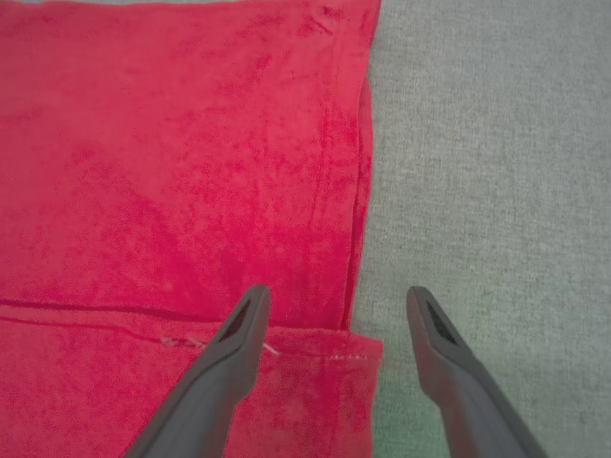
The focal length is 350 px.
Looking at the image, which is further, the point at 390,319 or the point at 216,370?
the point at 390,319

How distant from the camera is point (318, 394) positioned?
0.397ft

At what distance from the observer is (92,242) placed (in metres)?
0.154

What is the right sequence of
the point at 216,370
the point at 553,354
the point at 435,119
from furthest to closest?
the point at 435,119 > the point at 553,354 > the point at 216,370

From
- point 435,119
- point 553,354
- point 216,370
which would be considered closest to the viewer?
point 216,370

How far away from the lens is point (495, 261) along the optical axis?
135mm

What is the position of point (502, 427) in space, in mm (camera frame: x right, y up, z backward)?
(36, -37, -58)

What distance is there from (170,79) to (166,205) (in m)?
0.073

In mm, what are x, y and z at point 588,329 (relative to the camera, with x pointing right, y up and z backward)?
(110, -39, -122)

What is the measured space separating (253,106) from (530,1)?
0.177 metres

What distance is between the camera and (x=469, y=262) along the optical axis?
0.136 metres

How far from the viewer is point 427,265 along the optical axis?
13.7 centimetres

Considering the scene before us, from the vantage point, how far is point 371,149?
0.521 ft

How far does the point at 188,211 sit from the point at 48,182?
0.071 meters

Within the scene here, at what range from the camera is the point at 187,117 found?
0.580 feet

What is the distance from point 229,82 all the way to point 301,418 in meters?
0.158

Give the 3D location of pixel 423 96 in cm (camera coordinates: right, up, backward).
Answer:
(5.9, 6.6, -17.3)

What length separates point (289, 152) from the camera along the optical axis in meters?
0.161

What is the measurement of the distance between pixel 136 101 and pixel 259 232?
0.098 m

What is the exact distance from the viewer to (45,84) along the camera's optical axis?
19.5 cm

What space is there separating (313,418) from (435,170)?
11.5cm

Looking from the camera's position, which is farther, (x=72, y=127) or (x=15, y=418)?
(x=72, y=127)
